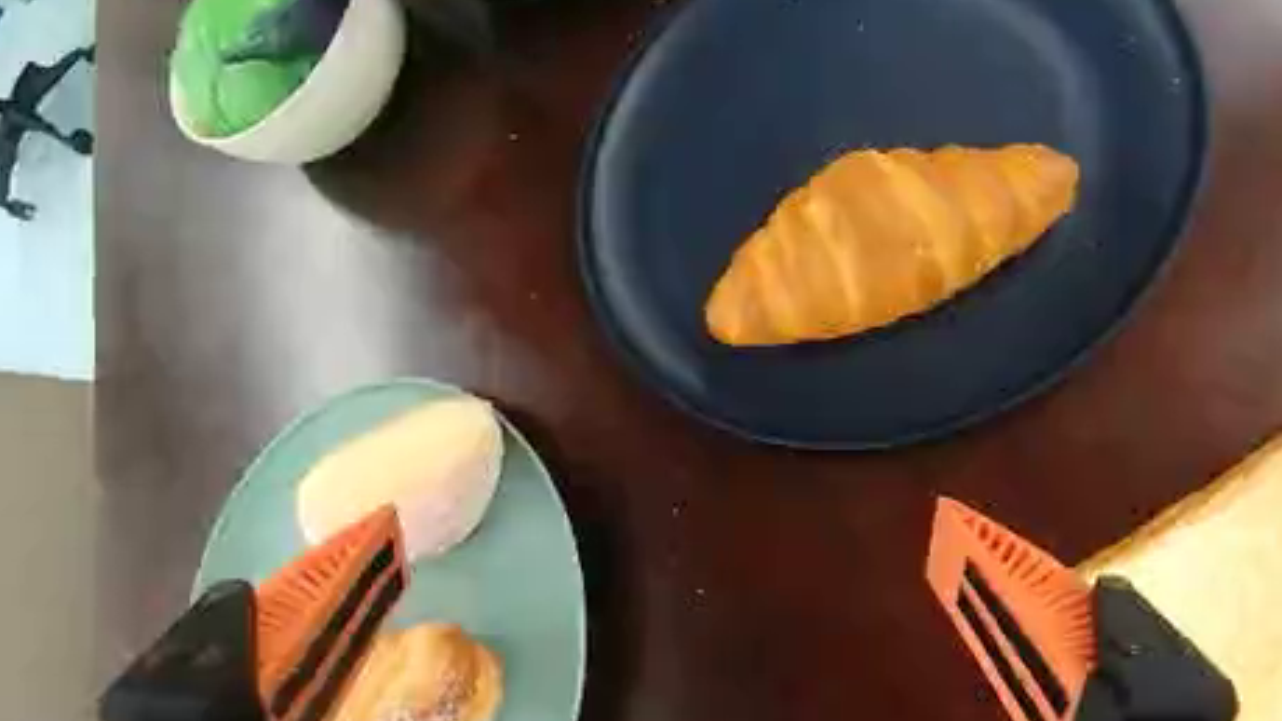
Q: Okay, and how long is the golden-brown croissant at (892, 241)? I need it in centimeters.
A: 13.4 centimeters.
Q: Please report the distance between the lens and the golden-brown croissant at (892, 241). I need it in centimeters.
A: 23.9 centimeters.
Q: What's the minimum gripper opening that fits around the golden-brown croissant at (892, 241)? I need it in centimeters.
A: 6.5 centimeters.
